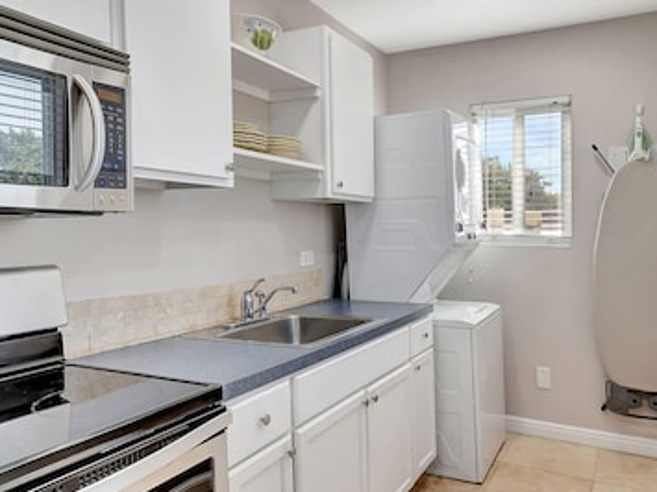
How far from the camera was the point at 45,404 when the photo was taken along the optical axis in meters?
1.32

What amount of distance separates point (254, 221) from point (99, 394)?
4.44 ft

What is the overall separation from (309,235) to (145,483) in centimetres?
195

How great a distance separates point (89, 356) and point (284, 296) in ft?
3.65

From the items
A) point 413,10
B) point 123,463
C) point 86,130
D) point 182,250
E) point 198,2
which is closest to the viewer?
point 123,463

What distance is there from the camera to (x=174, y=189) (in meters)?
2.14

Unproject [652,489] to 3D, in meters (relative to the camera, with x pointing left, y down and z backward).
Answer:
(-1.62, 1.21, -2.86)

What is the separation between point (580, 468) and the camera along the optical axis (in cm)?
311

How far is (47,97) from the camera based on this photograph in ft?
4.40

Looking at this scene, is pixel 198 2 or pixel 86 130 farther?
pixel 198 2

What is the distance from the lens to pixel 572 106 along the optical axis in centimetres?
335

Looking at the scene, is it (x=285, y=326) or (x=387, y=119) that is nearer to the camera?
(x=285, y=326)

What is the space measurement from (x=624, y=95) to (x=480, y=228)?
1134 millimetres

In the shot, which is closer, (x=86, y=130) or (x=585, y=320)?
(x=86, y=130)

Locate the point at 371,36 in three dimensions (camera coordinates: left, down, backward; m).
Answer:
(-0.27, -1.32, -3.52)

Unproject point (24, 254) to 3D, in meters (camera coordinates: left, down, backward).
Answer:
(0.85, 0.02, -1.65)

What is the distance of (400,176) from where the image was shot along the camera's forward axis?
3.05m

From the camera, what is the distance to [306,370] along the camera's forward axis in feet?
6.09

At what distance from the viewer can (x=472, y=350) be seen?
2941 mm

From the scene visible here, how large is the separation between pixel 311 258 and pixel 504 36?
1883 mm

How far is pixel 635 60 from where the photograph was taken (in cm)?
317

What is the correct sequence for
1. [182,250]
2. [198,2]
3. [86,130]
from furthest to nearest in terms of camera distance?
[182,250], [198,2], [86,130]
